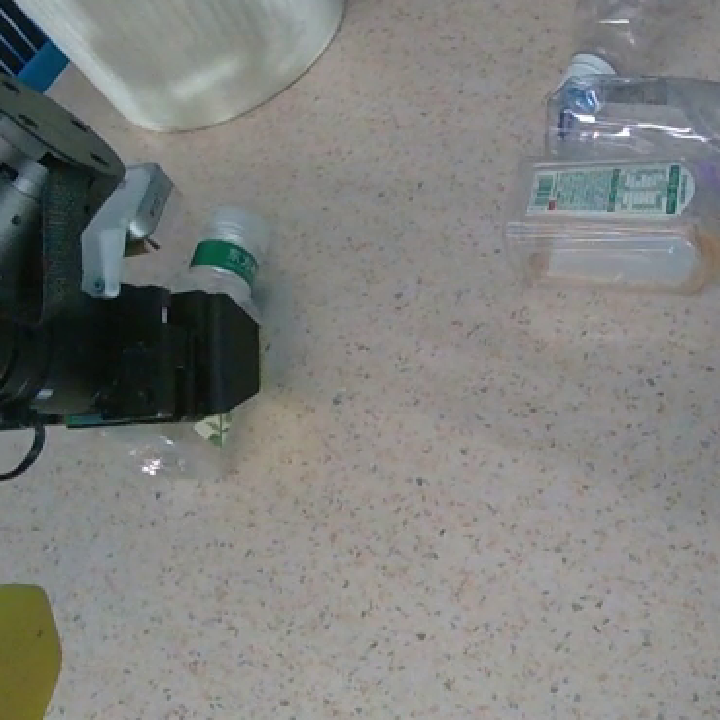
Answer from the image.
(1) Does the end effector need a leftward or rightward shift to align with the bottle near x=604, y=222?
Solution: right
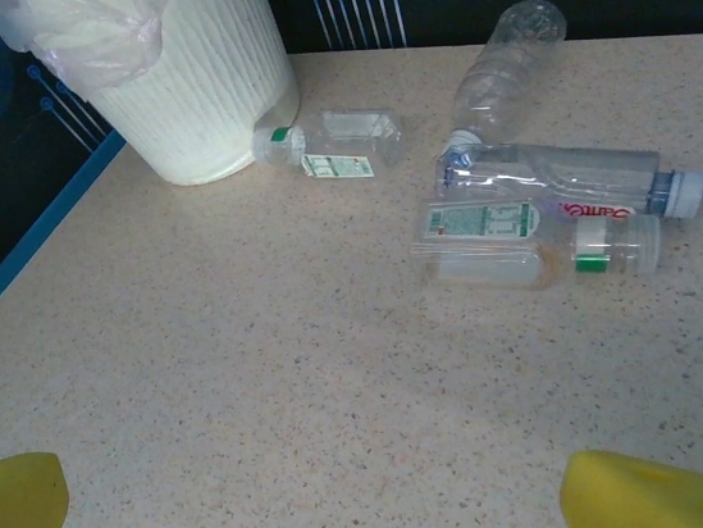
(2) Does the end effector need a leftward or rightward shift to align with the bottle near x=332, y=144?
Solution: right
